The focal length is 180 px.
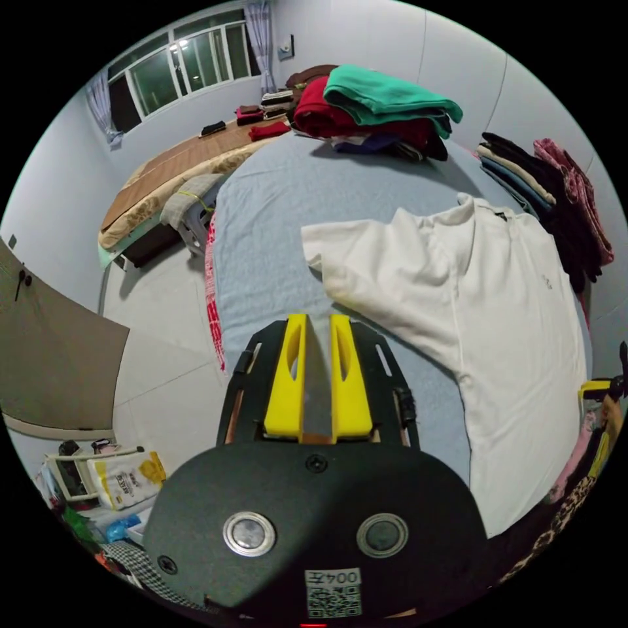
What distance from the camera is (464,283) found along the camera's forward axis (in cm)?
20.5

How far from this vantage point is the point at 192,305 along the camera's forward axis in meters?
1.138

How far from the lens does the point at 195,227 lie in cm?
86.9

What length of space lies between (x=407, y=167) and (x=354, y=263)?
0.363 m

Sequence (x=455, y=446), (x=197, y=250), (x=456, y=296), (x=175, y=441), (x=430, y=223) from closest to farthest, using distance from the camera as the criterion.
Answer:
(x=455, y=446)
(x=456, y=296)
(x=430, y=223)
(x=175, y=441)
(x=197, y=250)

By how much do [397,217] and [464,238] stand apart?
13.2 centimetres

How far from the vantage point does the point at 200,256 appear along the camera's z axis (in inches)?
49.68

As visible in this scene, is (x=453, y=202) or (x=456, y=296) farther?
(x=453, y=202)

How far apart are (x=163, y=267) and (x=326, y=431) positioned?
1846 millimetres

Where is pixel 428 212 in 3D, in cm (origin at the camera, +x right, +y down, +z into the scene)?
(19.8, -18.9, 26.0)

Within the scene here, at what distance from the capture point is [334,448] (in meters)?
0.050

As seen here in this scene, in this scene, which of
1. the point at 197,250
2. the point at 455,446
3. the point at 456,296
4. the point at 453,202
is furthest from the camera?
the point at 197,250

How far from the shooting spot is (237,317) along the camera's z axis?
194 millimetres

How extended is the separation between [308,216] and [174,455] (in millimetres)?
1535

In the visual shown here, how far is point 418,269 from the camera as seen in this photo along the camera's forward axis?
211 millimetres

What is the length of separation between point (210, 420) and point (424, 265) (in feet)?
4.083

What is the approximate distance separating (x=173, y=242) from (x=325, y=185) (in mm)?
1759

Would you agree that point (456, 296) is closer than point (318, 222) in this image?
Yes

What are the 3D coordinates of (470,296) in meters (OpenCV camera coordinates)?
(0.210, -0.032, 0.199)

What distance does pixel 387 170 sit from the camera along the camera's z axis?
308 mm

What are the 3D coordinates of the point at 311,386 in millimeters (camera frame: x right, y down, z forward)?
(-5, 65, 172)

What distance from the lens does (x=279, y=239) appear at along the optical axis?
0.232 m

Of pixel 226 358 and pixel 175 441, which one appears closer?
pixel 226 358
